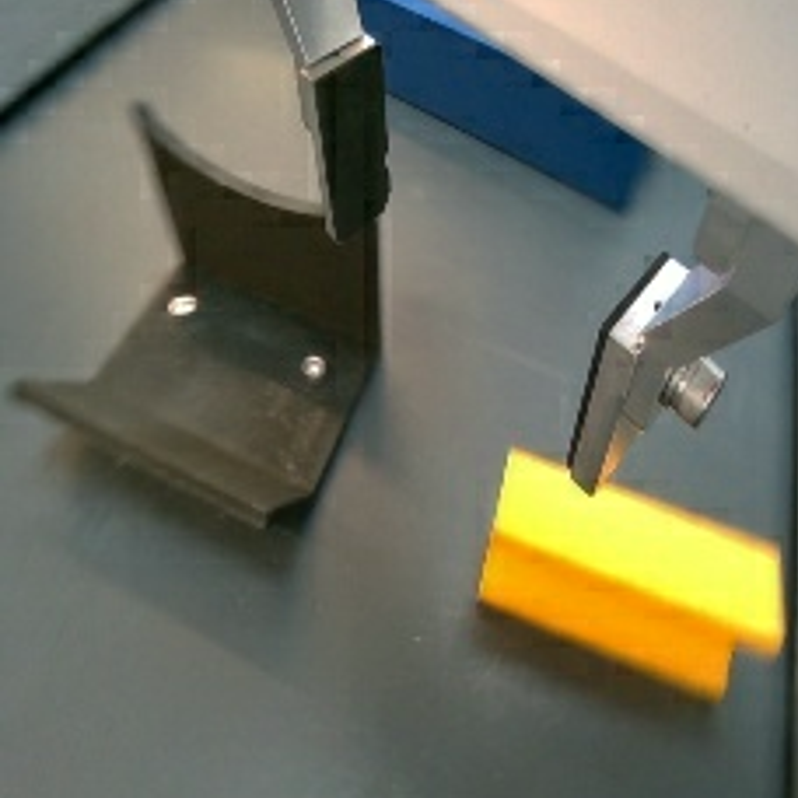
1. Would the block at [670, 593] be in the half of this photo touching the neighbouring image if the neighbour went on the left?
No
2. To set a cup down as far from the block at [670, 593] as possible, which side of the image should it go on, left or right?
Left
